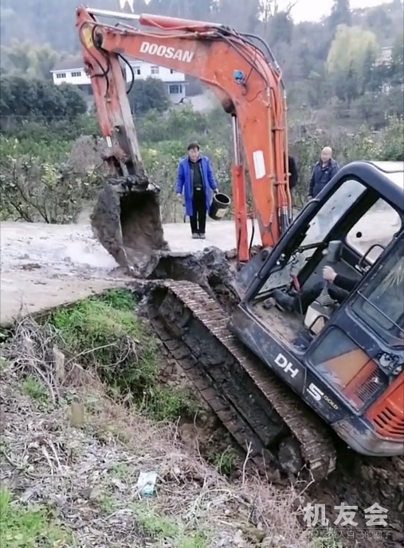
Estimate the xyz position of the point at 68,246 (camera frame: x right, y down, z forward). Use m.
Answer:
(-1.72, -0.35, 8.02)

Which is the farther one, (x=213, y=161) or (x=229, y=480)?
(x=213, y=161)

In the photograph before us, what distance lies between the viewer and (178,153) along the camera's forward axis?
1833cm

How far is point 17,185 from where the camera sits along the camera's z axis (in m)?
11.1

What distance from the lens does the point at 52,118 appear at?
68.4 feet

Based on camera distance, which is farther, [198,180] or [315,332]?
[198,180]

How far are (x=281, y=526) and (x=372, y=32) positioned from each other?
36.2 metres

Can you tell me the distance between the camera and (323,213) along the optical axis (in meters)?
4.23

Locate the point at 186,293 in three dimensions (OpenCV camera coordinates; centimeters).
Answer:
(-14, 17, 529)

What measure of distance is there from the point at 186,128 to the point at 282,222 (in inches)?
734

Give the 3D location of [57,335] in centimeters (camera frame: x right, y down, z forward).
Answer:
(-107, 46, 463)

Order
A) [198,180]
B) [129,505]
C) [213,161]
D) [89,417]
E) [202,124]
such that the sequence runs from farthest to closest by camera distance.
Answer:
[202,124], [213,161], [198,180], [89,417], [129,505]

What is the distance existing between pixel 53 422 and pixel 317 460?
1670 millimetres

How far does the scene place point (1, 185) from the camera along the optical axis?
1101cm

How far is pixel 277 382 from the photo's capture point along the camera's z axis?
446 cm

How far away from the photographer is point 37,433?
137 inches

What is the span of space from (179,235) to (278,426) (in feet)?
18.6

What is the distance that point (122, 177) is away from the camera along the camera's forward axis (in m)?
6.71

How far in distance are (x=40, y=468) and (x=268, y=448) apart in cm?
171

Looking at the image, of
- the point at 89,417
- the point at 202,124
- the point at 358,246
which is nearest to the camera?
the point at 89,417

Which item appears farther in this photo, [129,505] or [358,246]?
[358,246]

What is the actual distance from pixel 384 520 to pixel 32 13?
2799 centimetres

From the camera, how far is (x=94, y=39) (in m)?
6.39
